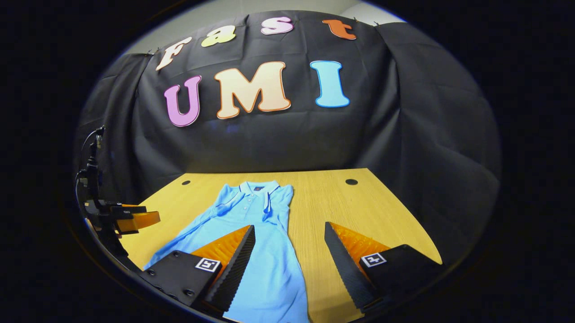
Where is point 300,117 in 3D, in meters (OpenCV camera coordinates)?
(0.059, -0.250, 0.627)

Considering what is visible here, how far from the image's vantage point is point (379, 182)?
539 mm

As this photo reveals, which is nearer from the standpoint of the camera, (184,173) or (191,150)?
(191,150)

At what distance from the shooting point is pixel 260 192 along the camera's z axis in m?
0.55

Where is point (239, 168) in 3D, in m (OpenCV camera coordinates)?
(-0.257, 0.017, 0.734)

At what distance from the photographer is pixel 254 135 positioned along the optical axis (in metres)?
0.66

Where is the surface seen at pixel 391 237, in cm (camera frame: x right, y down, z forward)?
(28.2, 22.2, 26.5)

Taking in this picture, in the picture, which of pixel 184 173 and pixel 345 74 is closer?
pixel 345 74

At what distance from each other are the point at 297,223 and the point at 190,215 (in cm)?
38.7

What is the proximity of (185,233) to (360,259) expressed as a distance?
1.533ft

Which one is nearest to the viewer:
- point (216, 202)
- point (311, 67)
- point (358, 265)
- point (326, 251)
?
point (358, 265)

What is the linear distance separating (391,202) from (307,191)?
1.097 feet

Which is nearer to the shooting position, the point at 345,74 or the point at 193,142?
the point at 345,74

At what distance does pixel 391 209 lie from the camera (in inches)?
14.52

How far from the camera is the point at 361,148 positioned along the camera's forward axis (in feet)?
2.28

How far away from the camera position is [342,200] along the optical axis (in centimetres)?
46.5

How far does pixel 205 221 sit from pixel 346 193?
0.52m

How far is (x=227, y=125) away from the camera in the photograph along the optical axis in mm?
631

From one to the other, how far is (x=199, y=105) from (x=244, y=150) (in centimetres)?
35.8

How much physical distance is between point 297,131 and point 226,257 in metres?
0.64

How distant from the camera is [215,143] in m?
0.67

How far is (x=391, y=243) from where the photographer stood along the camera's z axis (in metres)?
0.24

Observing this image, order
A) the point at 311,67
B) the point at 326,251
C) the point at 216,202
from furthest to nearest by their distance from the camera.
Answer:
the point at 311,67 > the point at 216,202 > the point at 326,251
